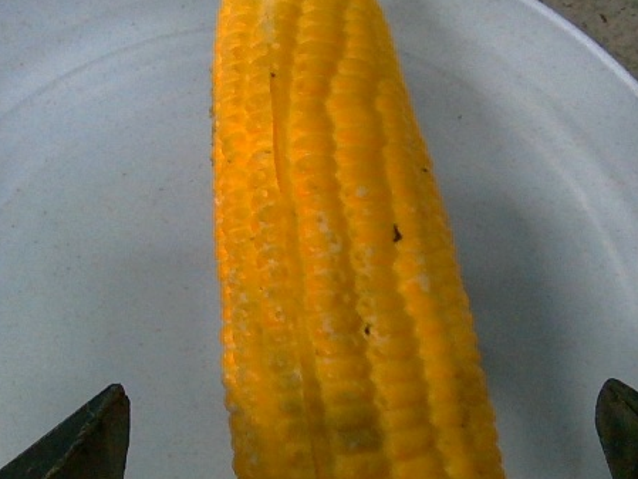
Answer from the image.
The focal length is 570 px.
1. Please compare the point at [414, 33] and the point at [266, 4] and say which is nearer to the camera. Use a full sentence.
Of the point at [414, 33] and the point at [266, 4], the camera is closer to the point at [266, 4].
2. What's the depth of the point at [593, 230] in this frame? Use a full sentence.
Measured from the camera, the point at [593, 230] is 14.4 centimetres away.
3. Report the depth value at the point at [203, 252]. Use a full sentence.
From the viewpoint of this photo, the point at [203, 252] is 14.4 centimetres away.
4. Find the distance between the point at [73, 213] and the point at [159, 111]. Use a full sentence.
The direct distance between the point at [73, 213] and the point at [159, 111] works out to 3.5 centimetres.
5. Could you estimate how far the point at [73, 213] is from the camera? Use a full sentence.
The camera sees the point at [73, 213] at a depth of 14.4 centimetres.
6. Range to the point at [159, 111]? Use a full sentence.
The depth at the point at [159, 111] is 15.2 centimetres.
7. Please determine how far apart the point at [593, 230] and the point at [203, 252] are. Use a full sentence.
The segment joining the point at [593, 230] and the point at [203, 252] has a length of 9.9 centimetres.
